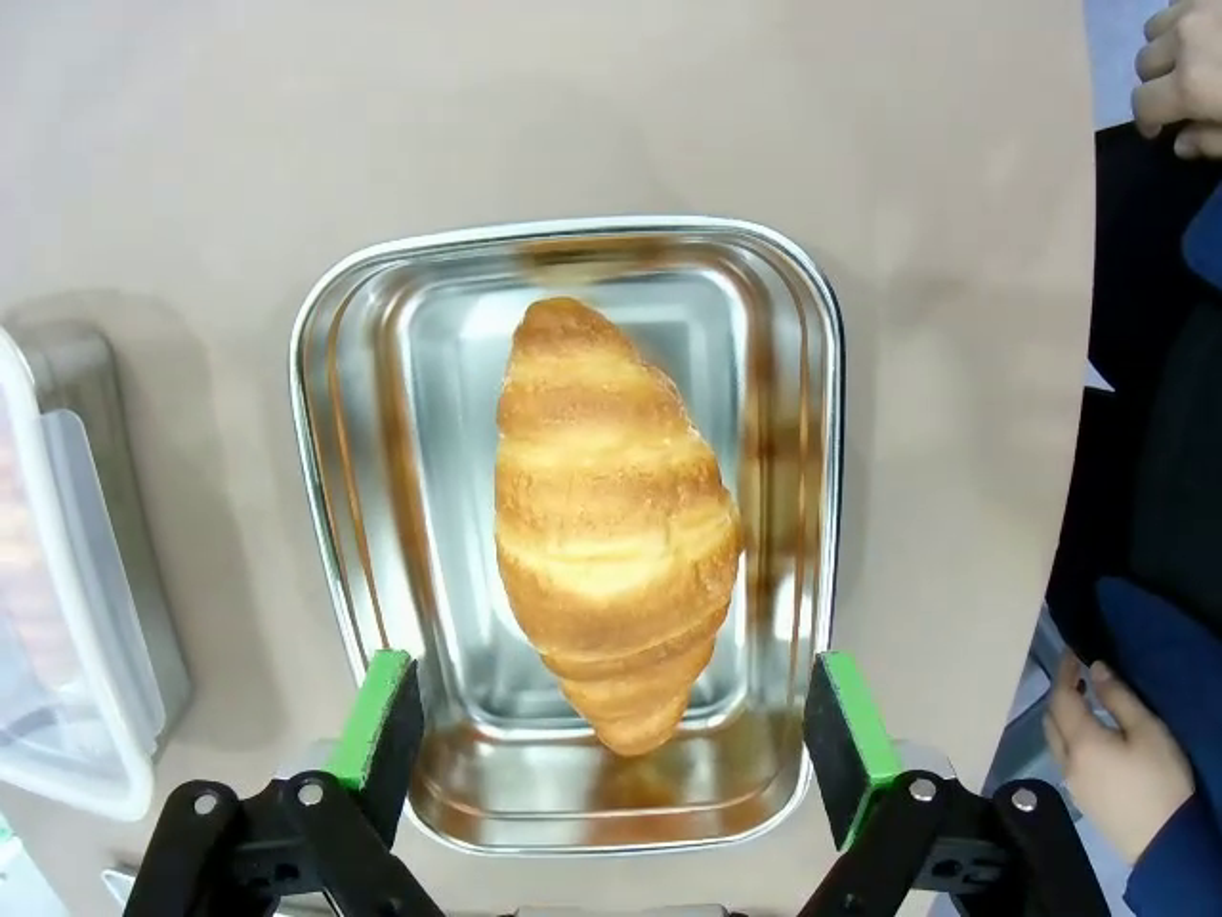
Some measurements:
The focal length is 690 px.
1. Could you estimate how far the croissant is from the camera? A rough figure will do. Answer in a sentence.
It's about 0.17 m away.
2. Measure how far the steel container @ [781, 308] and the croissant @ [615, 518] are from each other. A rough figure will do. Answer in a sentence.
I'd say 0.07 m.
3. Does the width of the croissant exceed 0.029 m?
Yes.
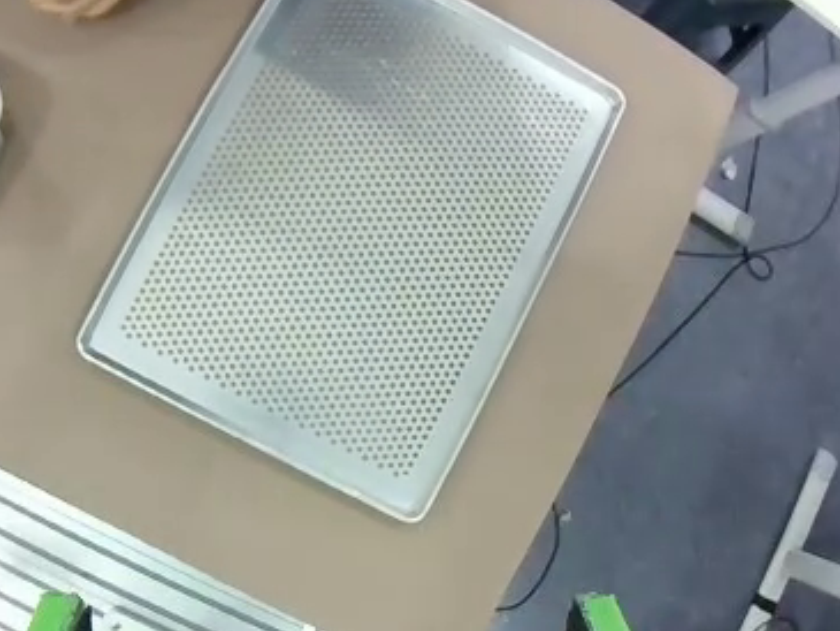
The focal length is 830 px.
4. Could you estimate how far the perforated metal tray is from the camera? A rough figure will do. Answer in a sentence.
It's about 0.65 m away.
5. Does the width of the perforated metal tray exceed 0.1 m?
Yes.
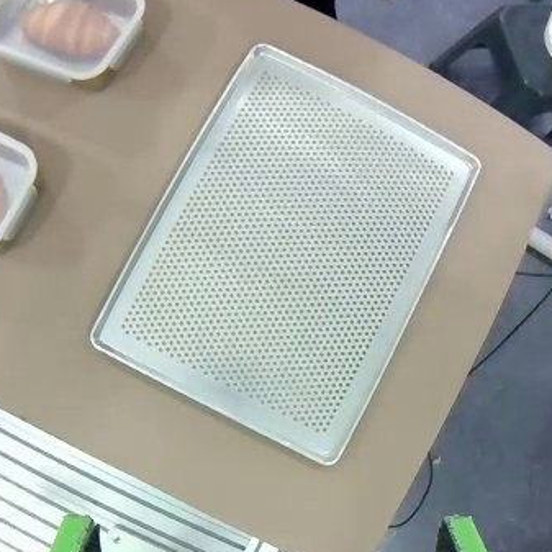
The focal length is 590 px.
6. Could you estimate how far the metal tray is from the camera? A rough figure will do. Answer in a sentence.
It's about 0.65 m away.
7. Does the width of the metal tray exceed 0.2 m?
Yes.
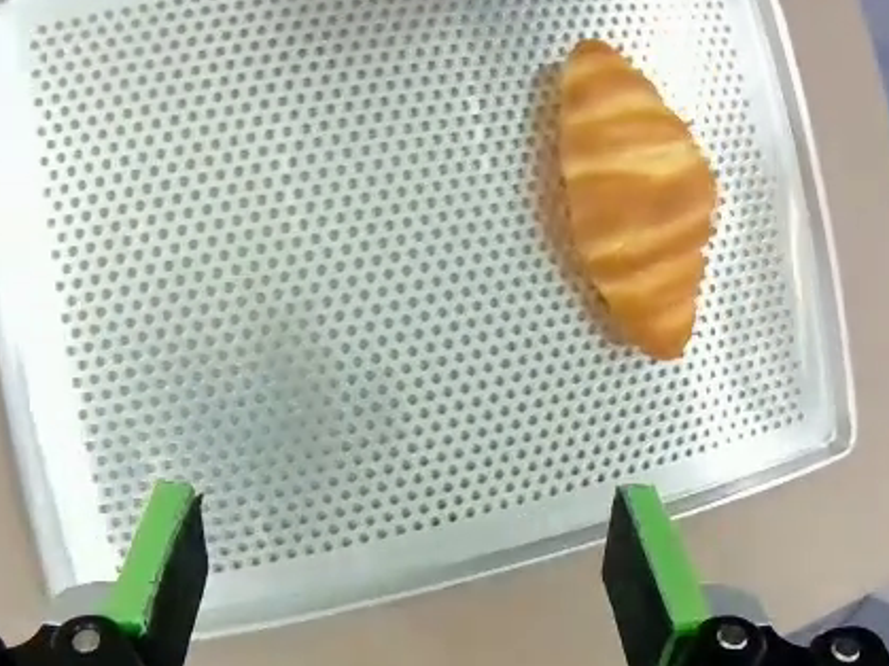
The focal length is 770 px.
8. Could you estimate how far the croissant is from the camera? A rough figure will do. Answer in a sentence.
It's about 0.30 m away.
